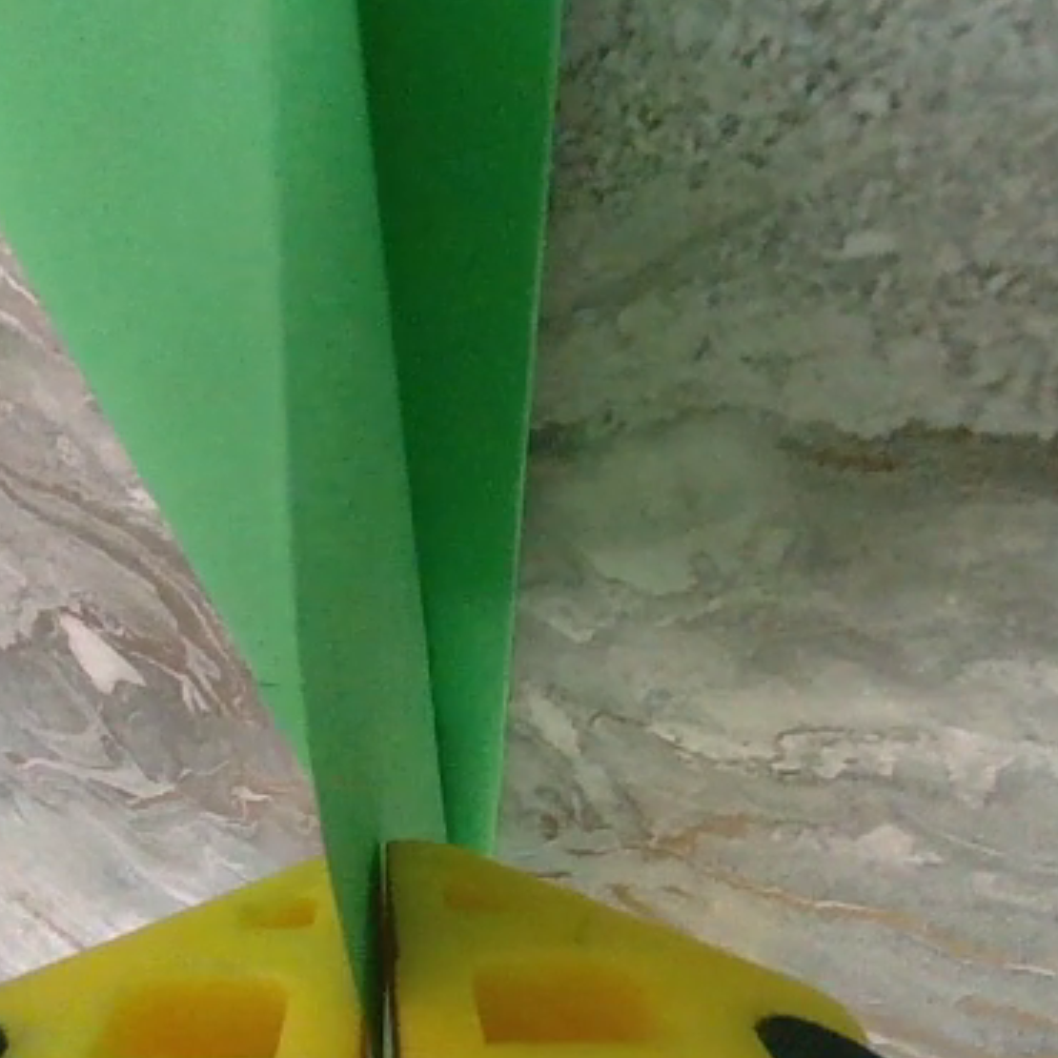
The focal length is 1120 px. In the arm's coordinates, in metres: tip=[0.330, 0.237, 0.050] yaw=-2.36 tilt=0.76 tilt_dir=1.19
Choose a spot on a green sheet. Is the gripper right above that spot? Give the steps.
Green sheet: at (127, 21)
Spot straight below the gripper: (599, 657)
Gap right in the image ~ -0.053 m
Gap up in the image ~ 0.053 m
Image right, in the arm's axes = (cos(yaw), sin(yaw)) = (cos(-2.36), sin(-2.36)) = (-0.710, -0.704)
Image up, in the arm's axes = (-sin(yaw), cos(yaw)) = (0.704, -0.710)
Move = gap right * image right + gap up * image up = -0.053 * (-0.710, -0.704) + 0.053 * (0.704, -0.710) = (0.075, 0.000) m
Target = tip + move = (0.330, 0.237) + (0.075, 0.000) = (0.405, 0.237) m
Length of the move = sqrt(0.075**2 + 0.000**2) = 0.075 m
Lined up (within 0.02 m)? 0.075 >= 0.02, so no
